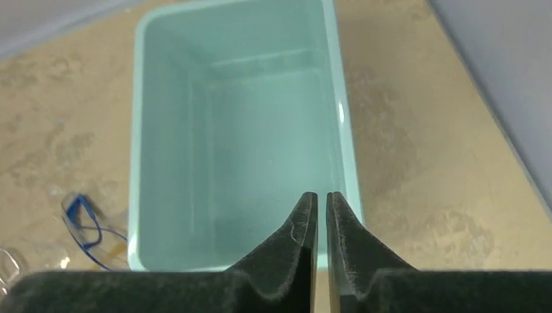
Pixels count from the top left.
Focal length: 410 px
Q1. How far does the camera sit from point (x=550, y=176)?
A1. 44 cm.

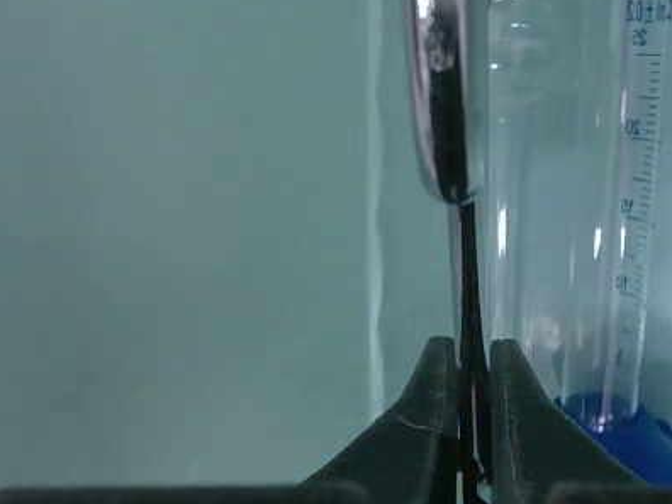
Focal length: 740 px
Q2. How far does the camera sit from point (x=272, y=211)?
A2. 16 cm.

